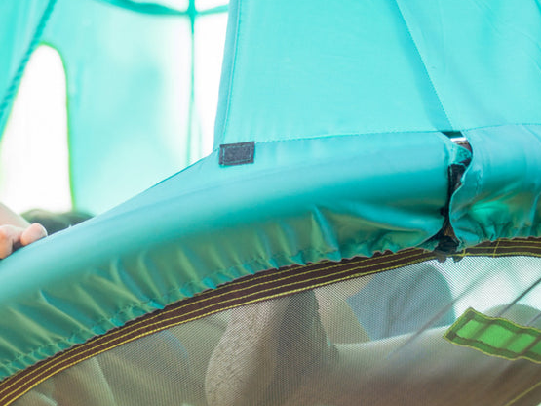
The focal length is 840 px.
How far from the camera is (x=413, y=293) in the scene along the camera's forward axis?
3.13 ft

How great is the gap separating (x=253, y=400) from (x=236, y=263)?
0.26m

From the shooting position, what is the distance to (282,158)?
2.65 ft

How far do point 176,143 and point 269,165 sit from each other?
4.70ft

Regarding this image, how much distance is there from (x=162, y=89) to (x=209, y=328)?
1.44 m

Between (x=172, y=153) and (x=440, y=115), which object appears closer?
(x=440, y=115)

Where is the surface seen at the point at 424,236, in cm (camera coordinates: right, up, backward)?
(15, -3, -82)

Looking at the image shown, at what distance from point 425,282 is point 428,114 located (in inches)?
7.9

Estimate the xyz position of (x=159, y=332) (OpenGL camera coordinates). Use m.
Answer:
(-0.12, -0.14, -0.92)

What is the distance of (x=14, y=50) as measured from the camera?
2.26 meters

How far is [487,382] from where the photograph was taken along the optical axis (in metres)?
1.09

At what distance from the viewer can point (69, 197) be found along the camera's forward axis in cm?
218

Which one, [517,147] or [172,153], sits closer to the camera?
[517,147]

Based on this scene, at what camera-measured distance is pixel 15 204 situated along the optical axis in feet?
6.81

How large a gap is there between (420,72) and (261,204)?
253 mm

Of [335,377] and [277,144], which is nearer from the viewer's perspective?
[277,144]

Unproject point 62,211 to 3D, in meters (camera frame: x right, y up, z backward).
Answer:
(-0.53, -0.02, -2.12)

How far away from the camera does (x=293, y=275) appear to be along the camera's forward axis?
0.88m

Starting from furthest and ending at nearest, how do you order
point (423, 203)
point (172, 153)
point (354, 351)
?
1. point (172, 153)
2. point (354, 351)
3. point (423, 203)

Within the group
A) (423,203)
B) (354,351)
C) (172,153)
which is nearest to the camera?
(423,203)

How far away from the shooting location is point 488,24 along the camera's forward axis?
1.03 meters

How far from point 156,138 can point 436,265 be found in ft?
4.50

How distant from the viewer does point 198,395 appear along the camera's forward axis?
1.01 m
